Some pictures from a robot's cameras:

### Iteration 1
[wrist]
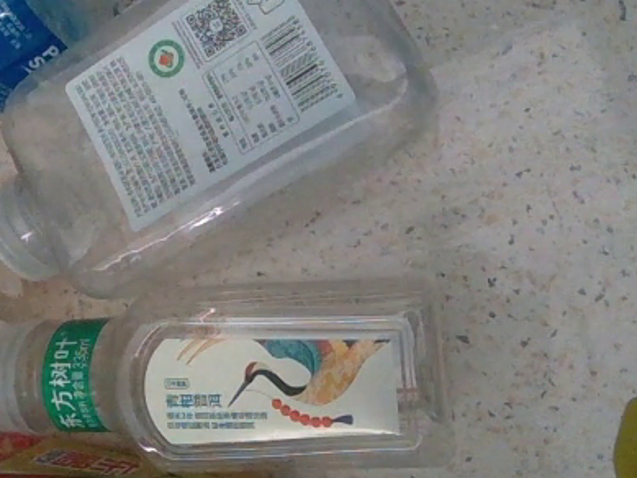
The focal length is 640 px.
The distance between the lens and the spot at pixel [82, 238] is 21.0 centimeters.

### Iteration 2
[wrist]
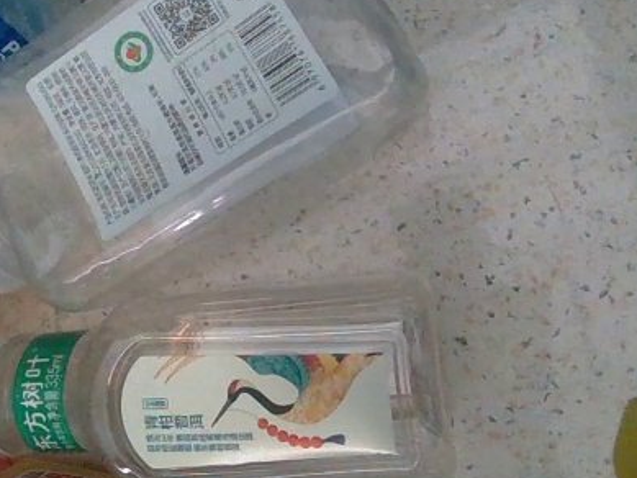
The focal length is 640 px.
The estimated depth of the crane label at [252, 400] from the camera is 17.5 centimeters.

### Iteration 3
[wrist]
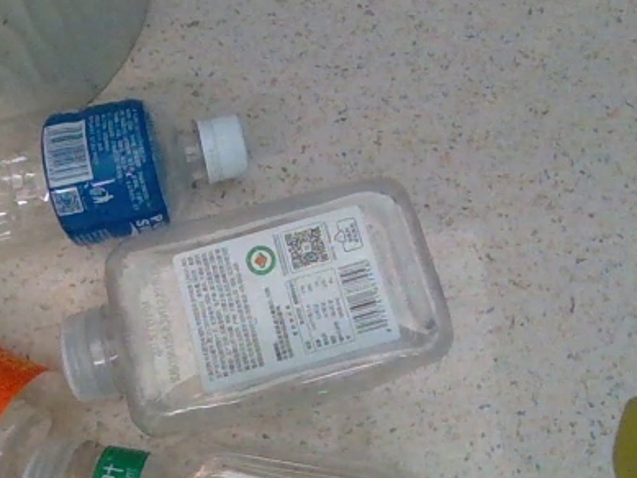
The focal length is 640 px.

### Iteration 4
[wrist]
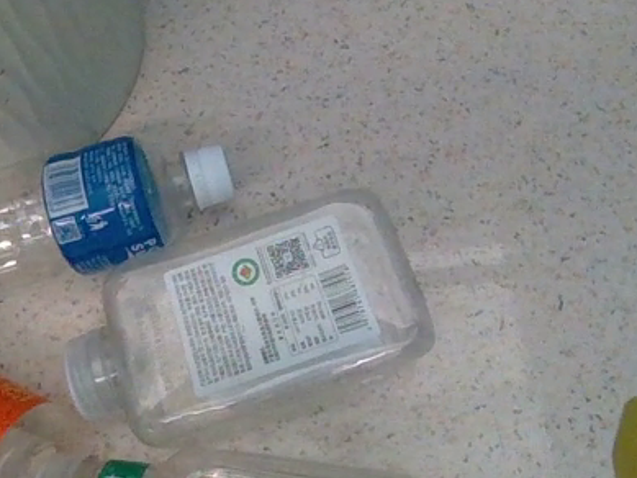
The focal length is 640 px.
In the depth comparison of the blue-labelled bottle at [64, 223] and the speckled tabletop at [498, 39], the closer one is the blue-labelled bottle.
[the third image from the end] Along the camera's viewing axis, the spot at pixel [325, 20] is 17.9 centimeters out.

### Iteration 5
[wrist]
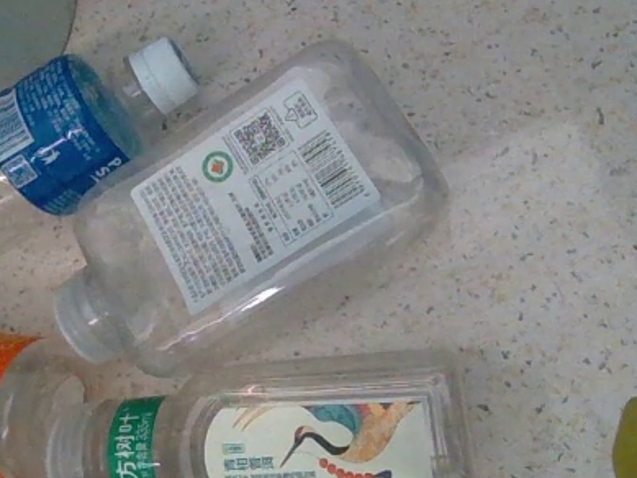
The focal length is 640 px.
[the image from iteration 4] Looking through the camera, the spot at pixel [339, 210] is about 29.9 centimeters away.
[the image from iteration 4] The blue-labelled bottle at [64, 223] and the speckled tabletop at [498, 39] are 27.4 centimeters apart.
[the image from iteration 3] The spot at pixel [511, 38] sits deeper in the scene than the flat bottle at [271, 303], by 9.3 centimeters.
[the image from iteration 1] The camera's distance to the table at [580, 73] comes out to 23.3 centimeters.
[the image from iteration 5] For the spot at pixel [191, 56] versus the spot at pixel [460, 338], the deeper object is the spot at pixel [191, 56].
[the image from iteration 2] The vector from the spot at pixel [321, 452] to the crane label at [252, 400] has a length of 2.2 centimeters.
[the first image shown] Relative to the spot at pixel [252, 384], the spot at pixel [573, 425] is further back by 4.0 centimeters.
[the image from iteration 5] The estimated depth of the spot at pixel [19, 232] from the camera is 29.2 centimeters.
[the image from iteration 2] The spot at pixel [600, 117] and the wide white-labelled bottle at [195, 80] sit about 13.4 centimeters from each other.
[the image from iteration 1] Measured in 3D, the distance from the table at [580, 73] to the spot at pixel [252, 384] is 15.9 centimeters.
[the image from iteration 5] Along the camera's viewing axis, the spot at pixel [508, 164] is 28.0 centimeters out.
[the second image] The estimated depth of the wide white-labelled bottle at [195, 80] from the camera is 18.9 centimeters.
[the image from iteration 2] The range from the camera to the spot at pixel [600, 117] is 21.6 centimeters.
